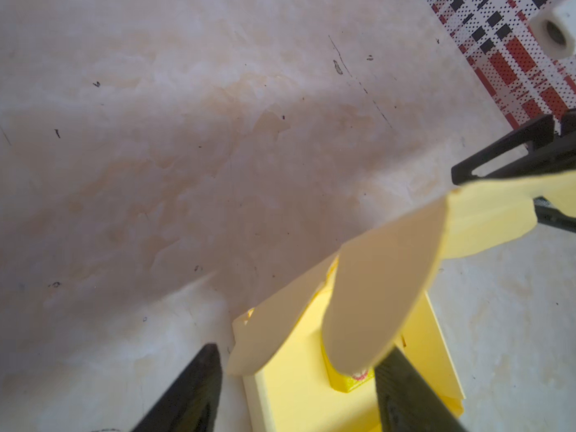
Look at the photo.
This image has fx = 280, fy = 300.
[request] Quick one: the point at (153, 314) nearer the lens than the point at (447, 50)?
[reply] yes
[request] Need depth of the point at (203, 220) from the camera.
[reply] roughly 21.5 cm
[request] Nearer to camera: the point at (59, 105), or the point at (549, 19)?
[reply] the point at (549, 19)
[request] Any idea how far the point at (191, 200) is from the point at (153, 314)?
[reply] roughly 7.8 cm
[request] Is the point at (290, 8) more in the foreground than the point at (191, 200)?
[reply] no
